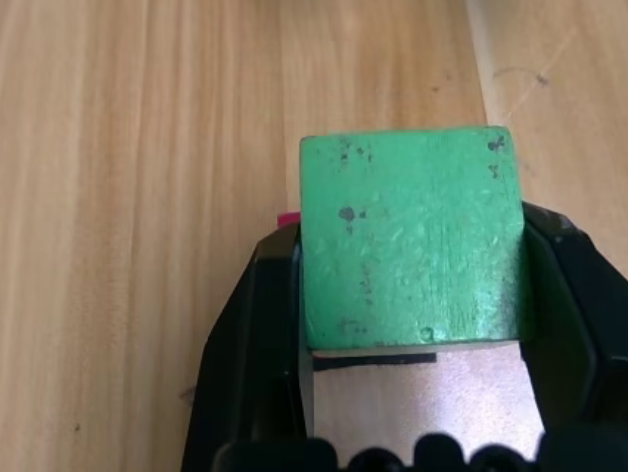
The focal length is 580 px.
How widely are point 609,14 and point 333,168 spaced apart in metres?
0.195

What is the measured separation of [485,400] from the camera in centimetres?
19.7

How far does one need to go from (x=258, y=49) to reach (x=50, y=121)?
8.9 centimetres

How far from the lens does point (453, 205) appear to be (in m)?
0.110

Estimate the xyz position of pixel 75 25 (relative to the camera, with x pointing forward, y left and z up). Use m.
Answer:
(0.247, 0.102, 0.090)

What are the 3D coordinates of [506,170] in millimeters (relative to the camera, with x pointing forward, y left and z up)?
(111, -37, 13)

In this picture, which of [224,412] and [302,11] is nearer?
[224,412]

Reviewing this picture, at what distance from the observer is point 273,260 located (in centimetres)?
10.6

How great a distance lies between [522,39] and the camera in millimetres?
239

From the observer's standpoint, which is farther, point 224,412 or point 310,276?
point 310,276

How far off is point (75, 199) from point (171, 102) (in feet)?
0.176

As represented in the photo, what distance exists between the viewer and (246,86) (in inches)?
9.40

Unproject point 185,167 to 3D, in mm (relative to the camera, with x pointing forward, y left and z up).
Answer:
(228, 50, 27)

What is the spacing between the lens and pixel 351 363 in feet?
0.656

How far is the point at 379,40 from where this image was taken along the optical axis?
0.798ft

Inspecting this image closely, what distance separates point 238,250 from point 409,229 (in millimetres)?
118

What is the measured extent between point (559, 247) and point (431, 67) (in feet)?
0.510

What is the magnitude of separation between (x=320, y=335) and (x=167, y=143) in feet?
0.487

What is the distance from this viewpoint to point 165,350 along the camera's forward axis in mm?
207

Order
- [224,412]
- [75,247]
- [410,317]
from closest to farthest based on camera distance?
[224,412] → [410,317] → [75,247]

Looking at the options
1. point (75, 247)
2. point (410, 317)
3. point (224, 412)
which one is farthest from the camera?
point (75, 247)

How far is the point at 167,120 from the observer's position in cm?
23.4

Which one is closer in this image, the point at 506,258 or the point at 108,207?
the point at 506,258
